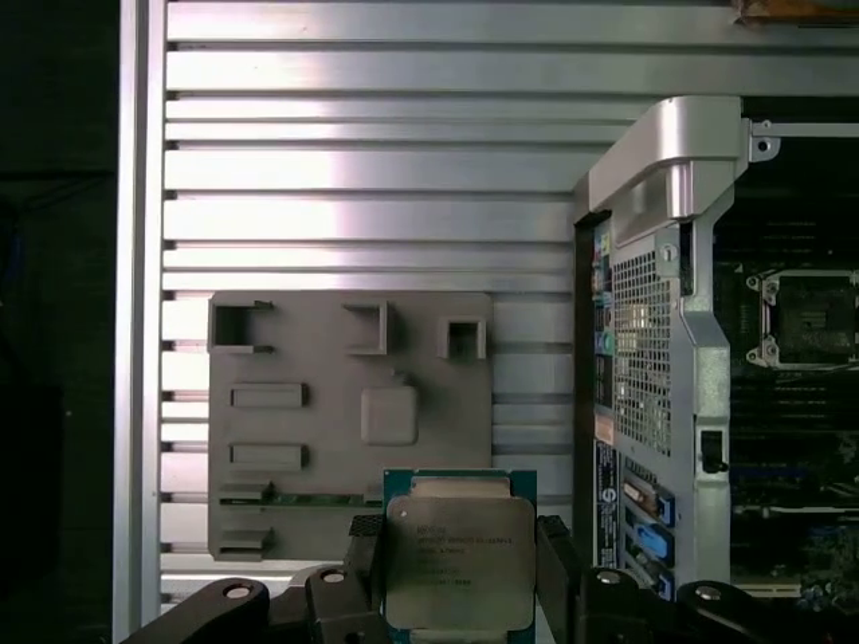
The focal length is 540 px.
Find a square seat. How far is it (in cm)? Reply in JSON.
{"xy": [387, 412], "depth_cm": 27.1}
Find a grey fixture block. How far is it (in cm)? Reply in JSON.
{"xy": [348, 401], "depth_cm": 41.0}
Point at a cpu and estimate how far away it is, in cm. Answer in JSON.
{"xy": [454, 558], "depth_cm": 15.0}
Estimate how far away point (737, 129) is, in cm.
24.7
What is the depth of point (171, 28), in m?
0.421
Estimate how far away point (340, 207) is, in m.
0.419
